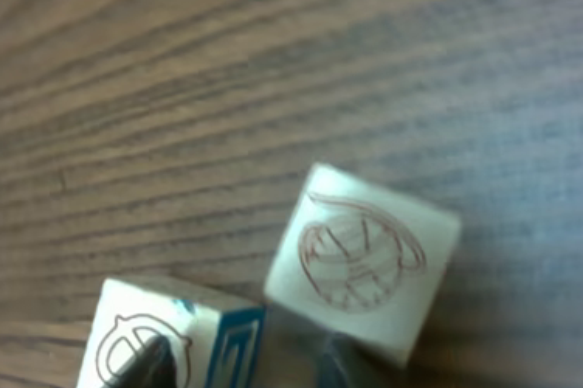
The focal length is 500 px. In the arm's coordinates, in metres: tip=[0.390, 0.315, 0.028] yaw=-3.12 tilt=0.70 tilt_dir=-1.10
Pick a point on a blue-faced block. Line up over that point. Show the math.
Blue-faced block: pixel (222, 365)
Spot straight below the gripper: (290, 342)
Gap right in the picture ≈ -0.009 m
Gap up in the picture ≈ -0.003 m
Picture right, in the arm's axes = (cos(yaw), sin(yaw)) = (cos(-3.12), sin(-3.12)) = (-1.000, -0.022)
Picture up, in the arm's axes = (-sin(yaw), cos(yaw)) = (0.022, -1.000)
Move = gap right * picture right + gap up * picture up = -0.009 * (-1.000, -0.022) + (-0.003) * (0.022, -1.000) = (0.009, 0.003) m
Goal = tip + move = (0.390, 0.315) + (0.009, 0.003) = (0.399, 0.318) m
Distance to move = sqrt(0.009^2 + 0.003^2) = 0.009 m
Lined up already (within 0.02 m)? 0.009 < 0.02, so yes
